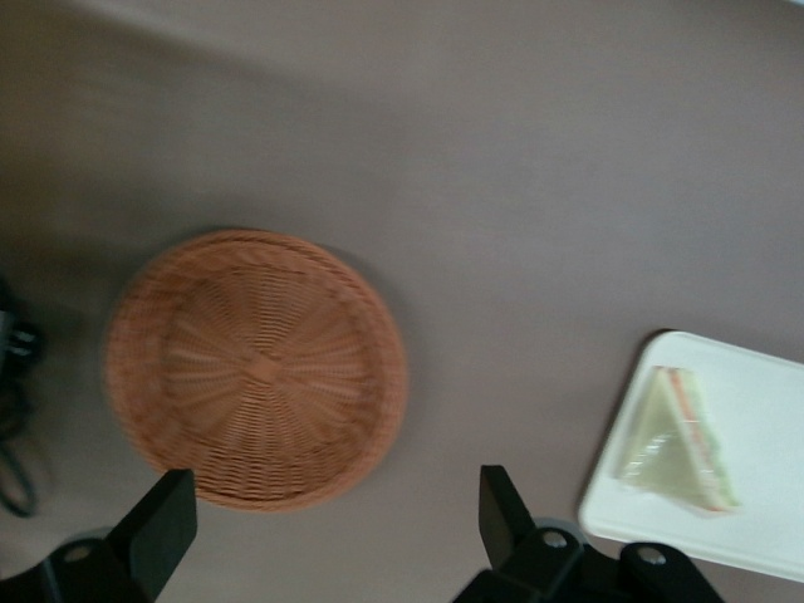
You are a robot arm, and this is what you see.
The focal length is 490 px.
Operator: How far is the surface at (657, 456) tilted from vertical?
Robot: 90°
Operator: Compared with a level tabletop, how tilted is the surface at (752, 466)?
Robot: 0°
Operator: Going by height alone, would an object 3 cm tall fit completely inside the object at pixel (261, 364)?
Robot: yes
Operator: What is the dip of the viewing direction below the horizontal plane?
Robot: 78°
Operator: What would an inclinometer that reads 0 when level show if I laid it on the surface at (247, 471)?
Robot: 44°
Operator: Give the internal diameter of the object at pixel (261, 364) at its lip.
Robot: 28 cm
